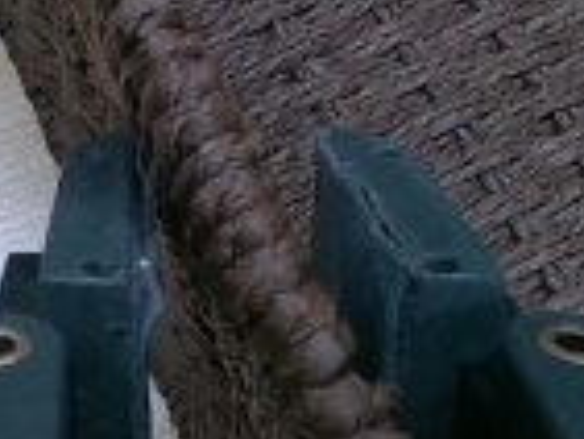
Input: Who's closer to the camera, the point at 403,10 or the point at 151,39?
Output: The point at 151,39 is the nearer one.
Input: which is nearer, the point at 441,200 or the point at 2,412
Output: The closer one is the point at 2,412.
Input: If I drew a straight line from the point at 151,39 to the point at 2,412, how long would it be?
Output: Best guess: 4.3cm.
